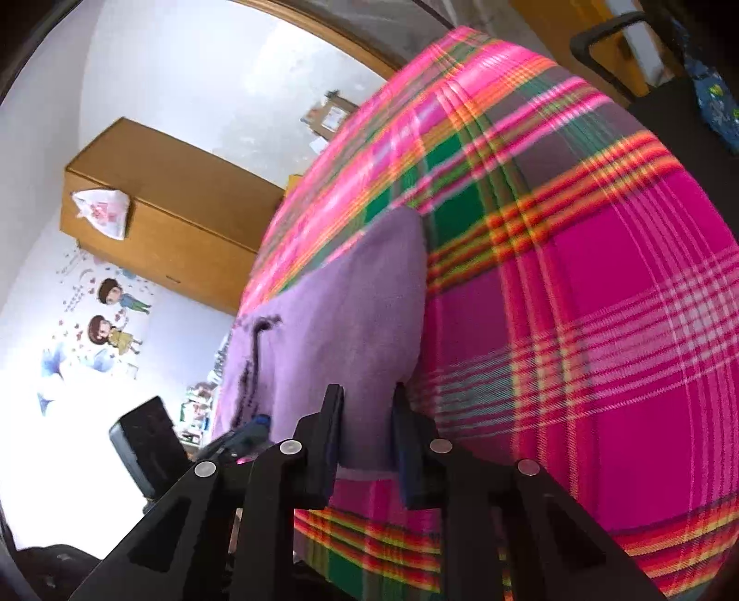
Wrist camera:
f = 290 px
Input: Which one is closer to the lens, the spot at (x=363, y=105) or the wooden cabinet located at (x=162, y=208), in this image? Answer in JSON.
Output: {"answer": "spot at (x=363, y=105)"}
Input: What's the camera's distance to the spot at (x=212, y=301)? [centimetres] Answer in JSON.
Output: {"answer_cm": 164}
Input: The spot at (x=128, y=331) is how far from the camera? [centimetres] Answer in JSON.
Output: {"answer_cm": 142}
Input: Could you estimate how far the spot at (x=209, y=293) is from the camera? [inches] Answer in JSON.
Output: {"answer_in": 60}
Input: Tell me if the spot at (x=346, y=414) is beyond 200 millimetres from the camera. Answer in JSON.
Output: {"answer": false}
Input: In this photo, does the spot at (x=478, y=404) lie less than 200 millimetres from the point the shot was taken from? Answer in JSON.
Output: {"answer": true}
